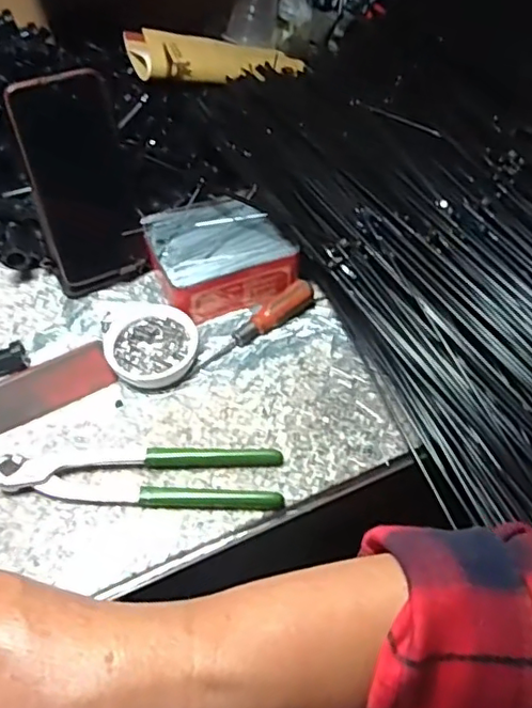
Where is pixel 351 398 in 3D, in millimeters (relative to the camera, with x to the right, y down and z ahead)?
(68, 35, 508)

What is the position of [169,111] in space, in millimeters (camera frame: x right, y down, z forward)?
(-104, -261, 669)

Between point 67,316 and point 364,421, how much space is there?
0.275 m

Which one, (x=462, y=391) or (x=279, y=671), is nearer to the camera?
(x=279, y=671)

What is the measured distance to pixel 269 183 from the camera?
0.563 metres

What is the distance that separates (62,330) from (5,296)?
0.077m

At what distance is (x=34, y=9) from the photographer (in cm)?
68.9

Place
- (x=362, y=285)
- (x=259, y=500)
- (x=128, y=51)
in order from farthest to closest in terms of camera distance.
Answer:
(x=128, y=51) > (x=362, y=285) > (x=259, y=500)

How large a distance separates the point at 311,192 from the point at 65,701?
1.450 ft

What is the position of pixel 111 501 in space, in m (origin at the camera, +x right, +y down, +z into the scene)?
(-0.110, 0.104, 0.454)

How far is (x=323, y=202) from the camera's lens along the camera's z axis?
1.744 feet

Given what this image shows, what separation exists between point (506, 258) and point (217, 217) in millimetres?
254

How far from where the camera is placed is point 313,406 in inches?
19.81

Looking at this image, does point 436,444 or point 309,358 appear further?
point 309,358

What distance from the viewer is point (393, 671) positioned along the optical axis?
0.203 meters

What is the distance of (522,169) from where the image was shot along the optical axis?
19.37 inches

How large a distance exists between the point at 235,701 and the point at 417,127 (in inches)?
18.66

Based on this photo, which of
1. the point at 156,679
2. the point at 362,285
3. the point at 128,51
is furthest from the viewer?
the point at 128,51

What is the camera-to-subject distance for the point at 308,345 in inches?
21.26

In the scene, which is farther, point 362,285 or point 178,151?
point 178,151

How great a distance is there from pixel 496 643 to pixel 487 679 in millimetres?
12

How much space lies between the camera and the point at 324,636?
0.672 feet

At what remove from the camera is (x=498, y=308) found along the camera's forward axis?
1.522 ft
